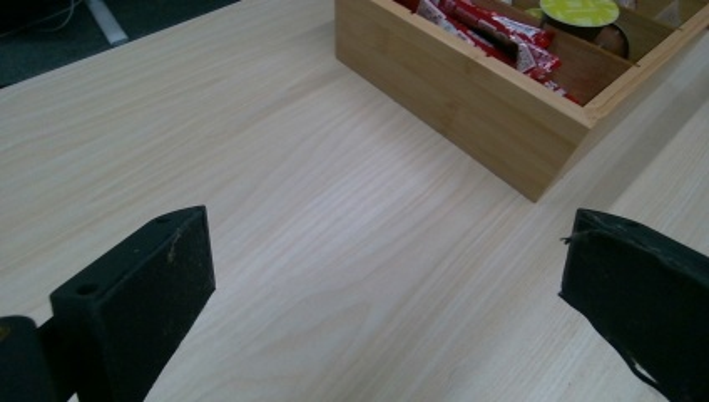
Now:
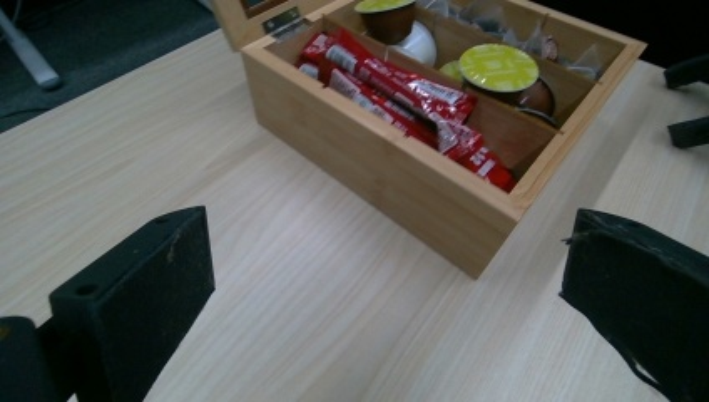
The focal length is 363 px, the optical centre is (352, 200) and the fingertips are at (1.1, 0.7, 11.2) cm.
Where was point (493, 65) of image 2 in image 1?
[573, 4]
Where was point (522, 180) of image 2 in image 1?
[596, 98]
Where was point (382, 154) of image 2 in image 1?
[460, 74]
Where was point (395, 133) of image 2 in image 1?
[477, 52]
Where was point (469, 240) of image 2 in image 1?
[535, 157]
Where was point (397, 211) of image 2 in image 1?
[464, 136]
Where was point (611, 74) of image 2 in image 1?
[692, 23]
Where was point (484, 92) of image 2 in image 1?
[562, 28]
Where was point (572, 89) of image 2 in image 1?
[650, 38]
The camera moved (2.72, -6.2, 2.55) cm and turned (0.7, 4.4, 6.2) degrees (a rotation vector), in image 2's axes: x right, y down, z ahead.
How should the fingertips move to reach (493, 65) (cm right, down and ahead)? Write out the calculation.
Same point in image 1: (573, 4)
Lens distortion: small
Without the rotation = (573, 4) rotated by (-0.7, -4.4, -6.2) degrees = (514, -3)
Parallax in y = -3 - 65 = -68 px
Pixels from centre = -3 - 200 = -203 px
Depth = (focal length * move down - pixels from centre * move ahead) / parallax = (363 * (-6.2) - (-203) * 2.55) / (-68) = (-2250.6 - (-517.65)) / (-68) = -1732.95 / (-68) = 25.5 cm
Right of the camera = (x - centre x) * depth / focal length = (493 - 352) * 25.5 / 363 = 9.9 cm
Down from the camera = (y - centre y) * depth / focal length = (65 - 200) * 25.5 / 363 = -9.5 cm
Offset = (right, down, depth) - fingertips = (9.9, -9.5, 25.5) - (1.1, 0.7, 11.2) = (8.8, -10.2, 14.3) cm
Would the fingertips close on that exact spot? no
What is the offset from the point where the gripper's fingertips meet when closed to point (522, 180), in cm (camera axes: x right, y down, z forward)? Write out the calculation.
Same point in image 1: (596, 98)
Lens distortion: small
Without the rotation = (596, 98) rotated by (-0.7, -4.4, -6.2) degrees = (545, 84)
Parallax in y = 84 - 180 = -96 px
Pixels from centre = 84 - 200 = -116 px
Depth = (focal length * move down - pixels from centre * move ahead) / parallax = (363 * (-6.2) - (-116) * 2.55) / (-96) = (-2250.6 - (-295.8)) / (-96) = -1954.8 / (-96) = 20.4 cm
Right of the camera = (x - centre x) * depth / focal length = (522 - 352) * 20.4 / 363 = 9.6 cm
Down from the camera = (y - centre y) * depth / focal length = (180 - 200) * 20.4 / 363 = -1.1 cm
Offset = (right, down, depth) - fingertips = (9.6, -1.1, 20.4) - (1.1, 0.7, 11.2) = (8.5, -1.8, 9.2) cm
Would the fingertips close on that exact spot? no
